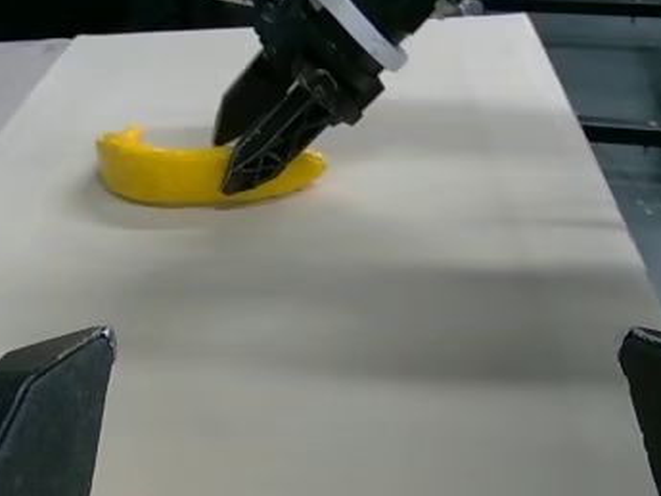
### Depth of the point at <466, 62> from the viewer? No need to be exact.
Roughly 58 centimeters

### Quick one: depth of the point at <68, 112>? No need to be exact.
Roughly 56 centimeters

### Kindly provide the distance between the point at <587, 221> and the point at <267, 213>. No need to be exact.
Roughly 17 centimeters

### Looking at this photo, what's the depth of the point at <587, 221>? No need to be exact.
Roughly 40 centimeters

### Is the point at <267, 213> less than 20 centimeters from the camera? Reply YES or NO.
NO

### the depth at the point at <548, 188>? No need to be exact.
Roughly 43 centimeters

